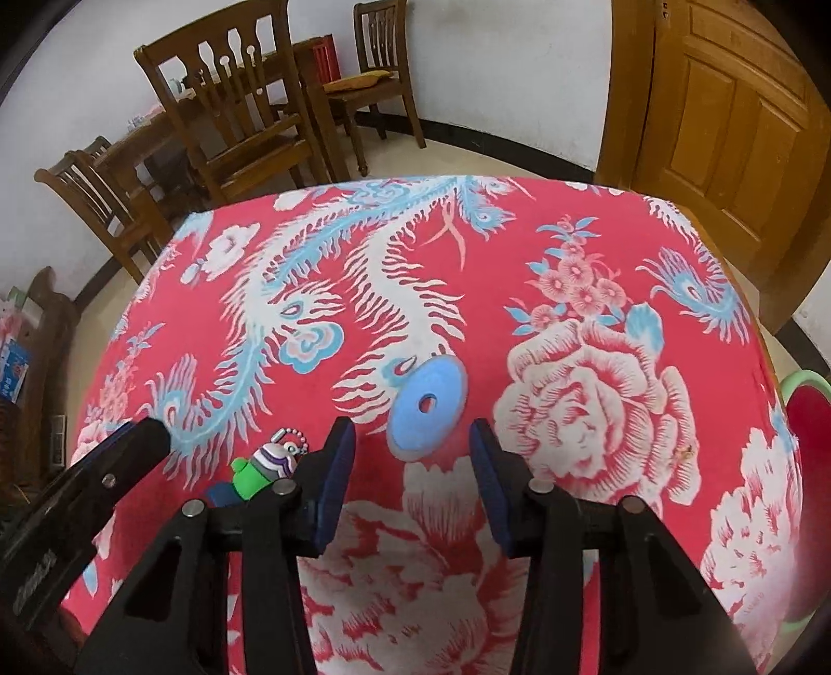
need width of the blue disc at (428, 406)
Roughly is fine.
3 centimetres

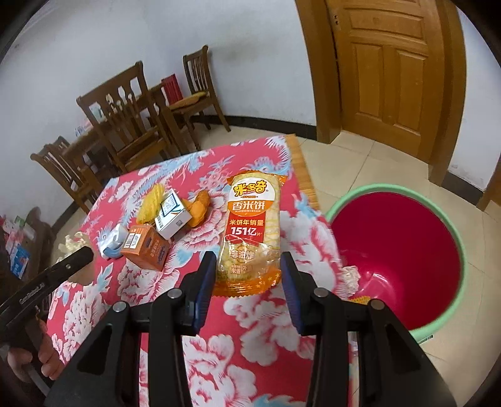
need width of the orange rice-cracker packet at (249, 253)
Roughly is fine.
4 centimetres

